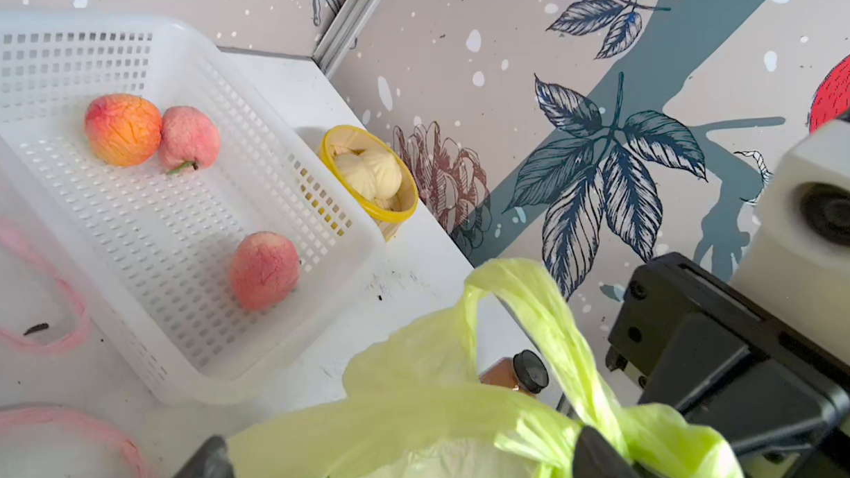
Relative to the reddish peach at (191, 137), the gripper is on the right.
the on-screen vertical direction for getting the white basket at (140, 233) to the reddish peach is up
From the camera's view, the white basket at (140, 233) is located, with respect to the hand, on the left.
